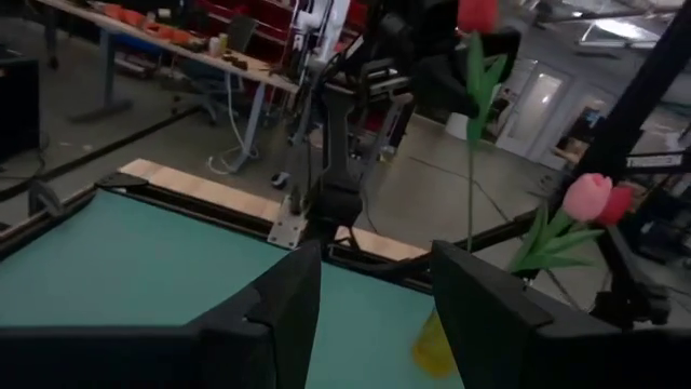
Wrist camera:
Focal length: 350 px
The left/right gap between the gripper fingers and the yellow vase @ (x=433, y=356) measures 11 cm to the right.
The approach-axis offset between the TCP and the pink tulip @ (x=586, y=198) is 22 cm.
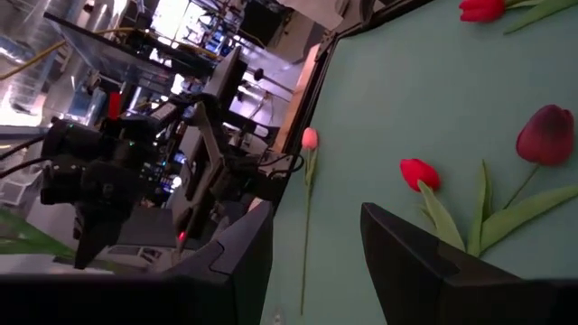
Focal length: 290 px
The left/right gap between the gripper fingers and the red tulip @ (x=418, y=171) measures 13 cm to the right.
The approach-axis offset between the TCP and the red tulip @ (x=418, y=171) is 20 cm.
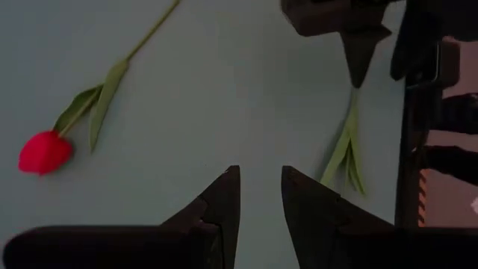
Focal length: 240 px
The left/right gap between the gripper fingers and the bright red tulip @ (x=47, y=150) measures 20 cm to the left.
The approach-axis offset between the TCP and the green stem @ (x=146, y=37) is 20 cm.
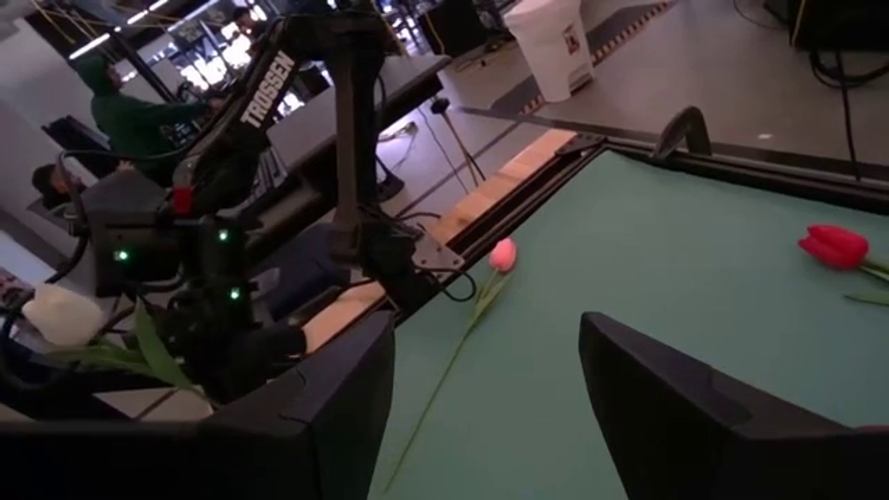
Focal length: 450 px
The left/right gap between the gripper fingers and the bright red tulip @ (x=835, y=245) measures 32 cm to the right.
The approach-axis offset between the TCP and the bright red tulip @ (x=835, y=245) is 27 cm.
